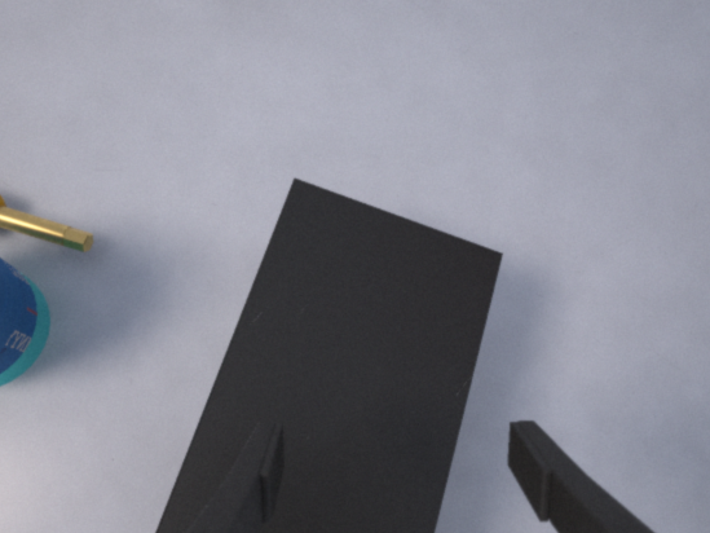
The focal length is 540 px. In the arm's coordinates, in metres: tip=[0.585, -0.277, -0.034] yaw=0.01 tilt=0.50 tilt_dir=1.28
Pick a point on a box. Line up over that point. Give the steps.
Box: at (348, 401)
Where the gripper would land: (354, 444)
Error right in the picture: about -0.001 m
Error up in the picture: about 0.014 m
Picture right, in the arm's axes = (cos(yaw), sin(yaw)) = (cos(0.01), sin(0.01)) = (1.000, 0.010)
Picture up, in the arm's axes = (-sin(yaw), cos(yaw)) = (-0.010, 1.000)
Move = error right * picture right + error up * picture up = -0.001 * (1.000, 0.010) + 0.014 * (-0.010, 1.000) = (-0.001, 0.014) m
Target = tip + move = (0.585, -0.277) + (-0.001, 0.014) = (0.584, -0.263) m
Distance to move = sqrt((-0.001)^2 + 0.014^2) = 0.014 m
Already lined up (within 0.02 m)? 0.014 < 0.02, so yes
